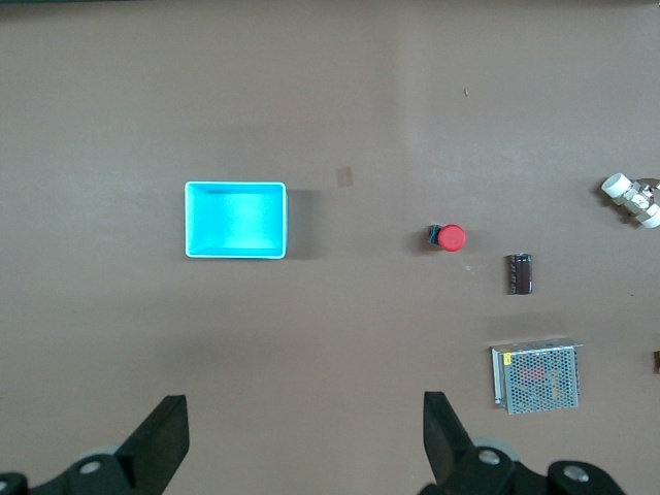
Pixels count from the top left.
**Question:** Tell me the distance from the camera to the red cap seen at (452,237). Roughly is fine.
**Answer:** The camera is separated from the red cap seen at (452,237) by 22 inches.

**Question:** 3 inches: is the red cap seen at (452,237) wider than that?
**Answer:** no

